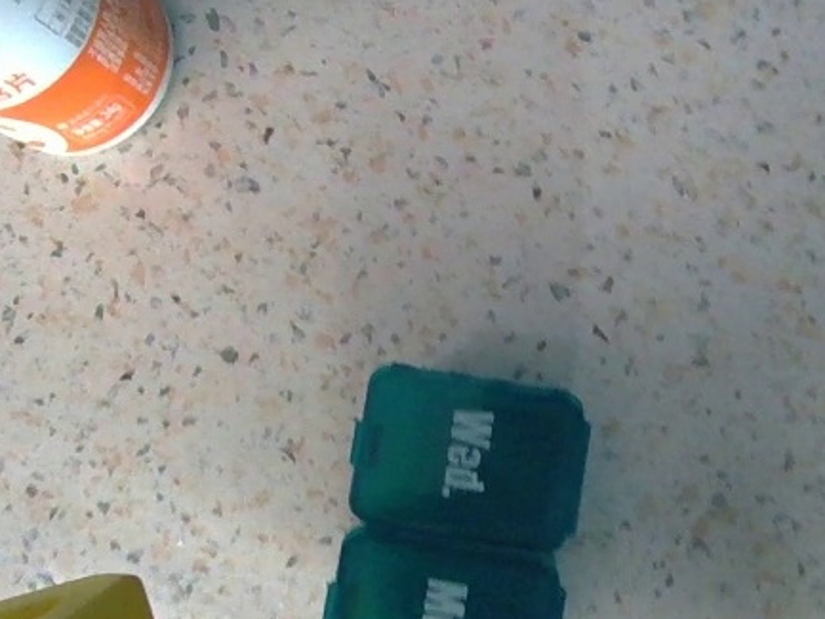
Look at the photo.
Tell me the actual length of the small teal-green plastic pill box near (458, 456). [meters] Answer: My estimate is 0.040 m.
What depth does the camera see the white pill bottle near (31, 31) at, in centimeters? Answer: The camera is 12.3 cm from the white pill bottle near (31, 31).
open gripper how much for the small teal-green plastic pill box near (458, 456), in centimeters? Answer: I'd put it at 2.8 cm.
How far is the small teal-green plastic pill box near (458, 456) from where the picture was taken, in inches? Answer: That's 5.1 in.
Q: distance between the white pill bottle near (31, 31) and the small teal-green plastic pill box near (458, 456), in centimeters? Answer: About 10.1 cm, straight-line.
